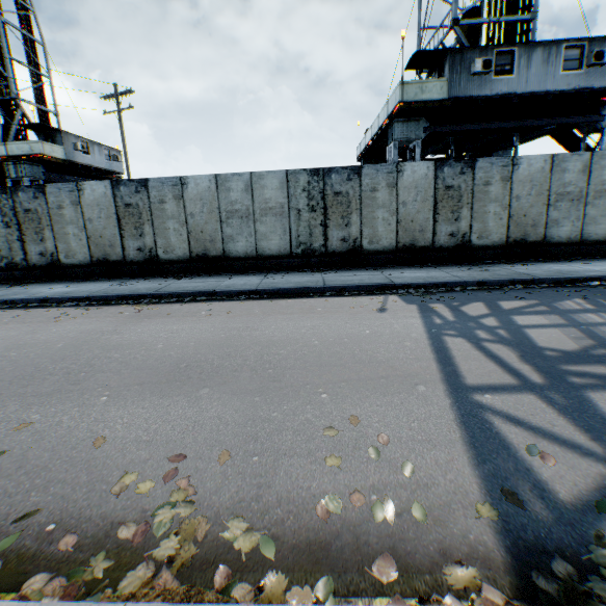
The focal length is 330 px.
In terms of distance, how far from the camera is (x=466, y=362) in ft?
15.1

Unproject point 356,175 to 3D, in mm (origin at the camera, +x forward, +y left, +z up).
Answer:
(11031, -1755, 4294)

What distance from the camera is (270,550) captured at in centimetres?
213

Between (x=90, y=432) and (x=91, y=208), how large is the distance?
35.4 ft

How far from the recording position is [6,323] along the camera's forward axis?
7458 mm

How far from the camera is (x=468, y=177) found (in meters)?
11.0

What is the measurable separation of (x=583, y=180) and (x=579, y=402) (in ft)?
35.8

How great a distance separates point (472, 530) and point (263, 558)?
1.34m

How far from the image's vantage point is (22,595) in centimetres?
191

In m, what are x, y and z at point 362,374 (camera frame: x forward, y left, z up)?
(4.36, -0.76, -0.92)

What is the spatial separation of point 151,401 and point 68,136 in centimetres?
2503

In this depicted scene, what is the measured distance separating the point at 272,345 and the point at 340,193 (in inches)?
293

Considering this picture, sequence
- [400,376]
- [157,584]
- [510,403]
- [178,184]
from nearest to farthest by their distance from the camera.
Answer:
[157,584], [510,403], [400,376], [178,184]

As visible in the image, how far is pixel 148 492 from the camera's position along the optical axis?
102 inches

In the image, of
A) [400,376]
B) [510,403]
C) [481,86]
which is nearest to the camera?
[510,403]

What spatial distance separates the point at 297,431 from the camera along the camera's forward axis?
3.26 metres

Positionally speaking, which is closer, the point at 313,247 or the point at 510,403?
the point at 510,403

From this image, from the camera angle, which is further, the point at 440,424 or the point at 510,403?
the point at 510,403

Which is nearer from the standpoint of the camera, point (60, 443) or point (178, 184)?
point (60, 443)

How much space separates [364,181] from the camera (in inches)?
436

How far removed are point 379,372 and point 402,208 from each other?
8365 mm

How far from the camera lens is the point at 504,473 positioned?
8.77 ft

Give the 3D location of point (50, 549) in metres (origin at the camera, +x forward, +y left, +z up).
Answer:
(2.17, 1.64, -1.59)
